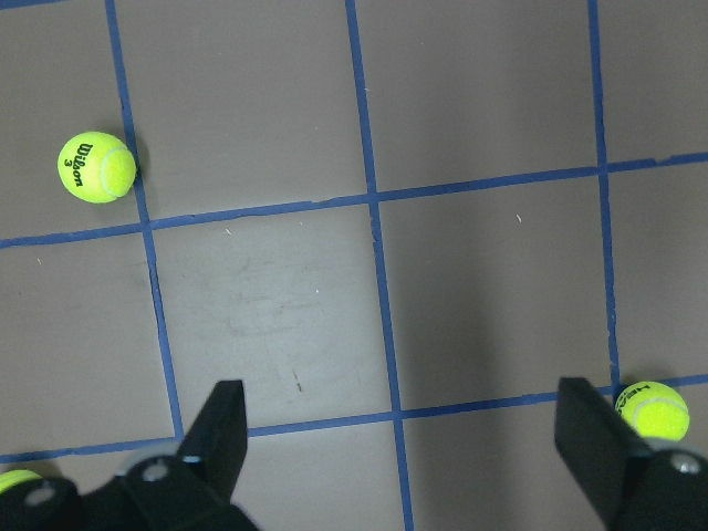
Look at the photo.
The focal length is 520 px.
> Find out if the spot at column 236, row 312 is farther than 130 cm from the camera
No
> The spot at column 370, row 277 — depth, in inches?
About 21.4 in from the camera.
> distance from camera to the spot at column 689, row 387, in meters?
Looks like 0.560 m.
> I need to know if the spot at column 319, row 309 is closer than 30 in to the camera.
Yes
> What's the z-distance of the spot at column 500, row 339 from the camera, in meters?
It's roughly 0.553 m from the lens.
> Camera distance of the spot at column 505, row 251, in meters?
About 0.543 m.
